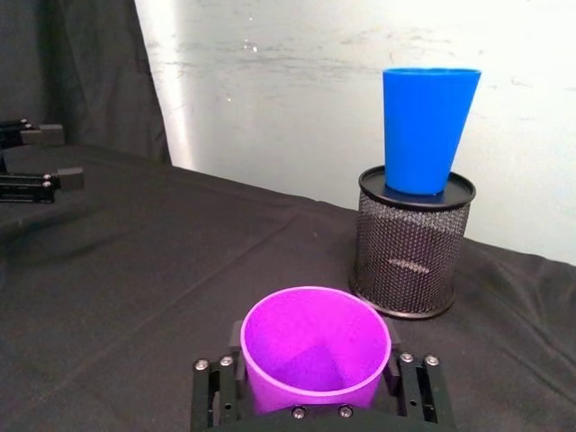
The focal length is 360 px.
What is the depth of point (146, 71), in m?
0.849
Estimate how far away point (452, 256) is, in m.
0.259
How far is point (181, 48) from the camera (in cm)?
89.1
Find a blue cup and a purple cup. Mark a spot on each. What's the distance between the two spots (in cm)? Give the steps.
Blue cup: at (429, 130), depth: about 22.8 cm
Purple cup: at (315, 346), depth: about 16.4 cm
Offset across the image: about 14.0 cm
Depth offset = 22.8 - 16.4 = 6.4 cm
Distance = sqrt(offset across the image^2 + depth offset^2) = sqrt(14.0^2 + 6.4^2) = 15.4 cm
